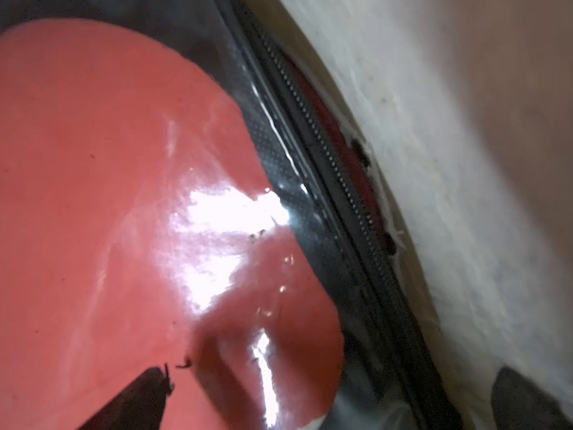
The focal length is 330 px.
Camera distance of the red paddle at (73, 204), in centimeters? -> Close to 12.2 cm.
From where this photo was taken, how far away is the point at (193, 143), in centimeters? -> Depth: 11.4 cm.
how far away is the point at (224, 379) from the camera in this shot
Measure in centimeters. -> The depth is 12.4 cm.
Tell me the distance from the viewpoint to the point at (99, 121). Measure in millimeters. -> Estimated at 115 mm.
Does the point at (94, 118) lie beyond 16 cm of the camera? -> no
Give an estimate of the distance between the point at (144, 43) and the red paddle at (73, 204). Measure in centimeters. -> My estimate is 5.6 cm.
